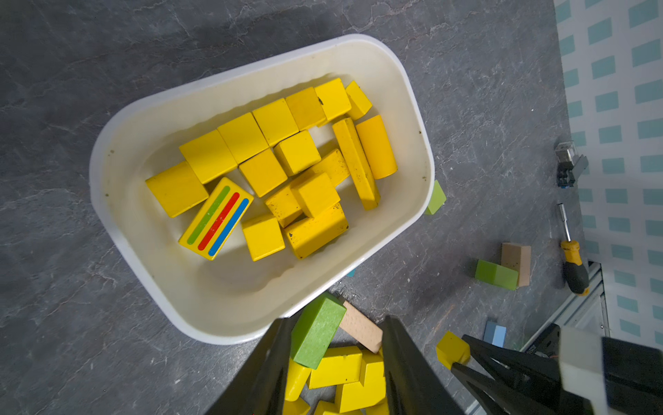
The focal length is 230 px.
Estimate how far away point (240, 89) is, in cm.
16.9
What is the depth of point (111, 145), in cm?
13.1
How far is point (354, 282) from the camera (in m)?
0.27
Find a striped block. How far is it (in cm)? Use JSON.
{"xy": [208, 232], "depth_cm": 17.9}
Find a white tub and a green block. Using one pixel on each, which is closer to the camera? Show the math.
White tub: pixel (222, 298), depth ≈ 19.5 cm
Green block: pixel (316, 326), depth ≈ 22.1 cm
Depths: 19.5 < 22.1
Closer: white tub
